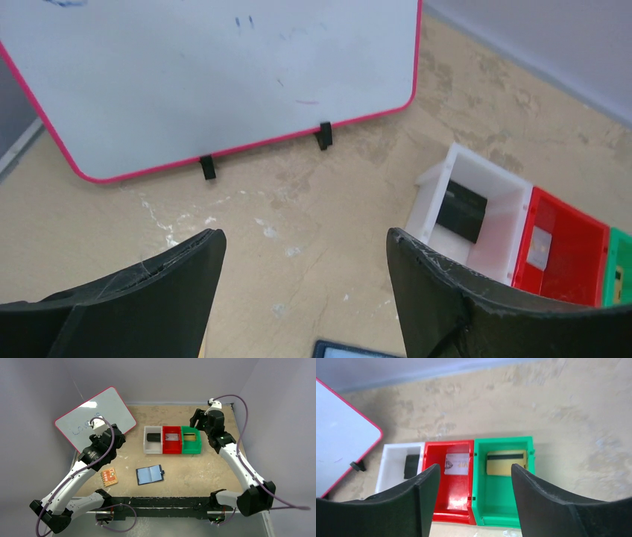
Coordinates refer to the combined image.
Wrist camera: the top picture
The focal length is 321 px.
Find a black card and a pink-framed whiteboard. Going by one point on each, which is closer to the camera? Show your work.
Black card: at (462, 211), depth ≈ 44.5 cm
Pink-framed whiteboard: at (208, 74), depth ≈ 33.3 cm
Comparison: 33.3 < 44.5
Answer: pink-framed whiteboard
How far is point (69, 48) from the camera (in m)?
0.280
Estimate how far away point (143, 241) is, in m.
0.363
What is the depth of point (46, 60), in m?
0.279
